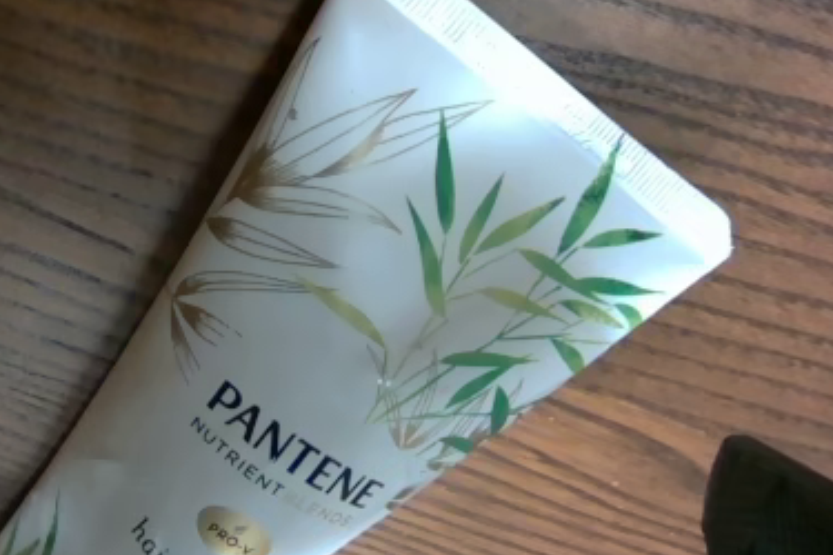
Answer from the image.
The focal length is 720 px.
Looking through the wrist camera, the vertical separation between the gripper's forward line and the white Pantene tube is 0.022m up.
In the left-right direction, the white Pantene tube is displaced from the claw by 0.021m right.
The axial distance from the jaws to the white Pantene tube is 0.027m.
